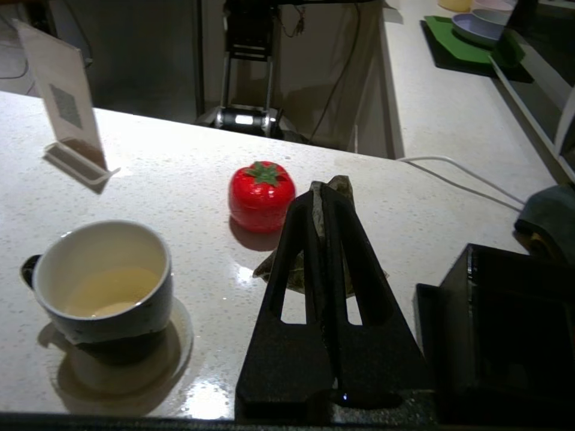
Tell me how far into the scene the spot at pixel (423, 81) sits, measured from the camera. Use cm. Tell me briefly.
Approximately 77.7 centimetres.
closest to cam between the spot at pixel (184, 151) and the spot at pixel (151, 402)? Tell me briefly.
The spot at pixel (151, 402) is nearer the lens.
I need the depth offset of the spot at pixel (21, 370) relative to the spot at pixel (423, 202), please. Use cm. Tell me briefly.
Close to -20.1 centimetres.
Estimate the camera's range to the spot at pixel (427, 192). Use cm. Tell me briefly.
Somewhere near 52.6 centimetres.
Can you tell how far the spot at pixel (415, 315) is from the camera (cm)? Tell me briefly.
The depth is 37.6 centimetres.
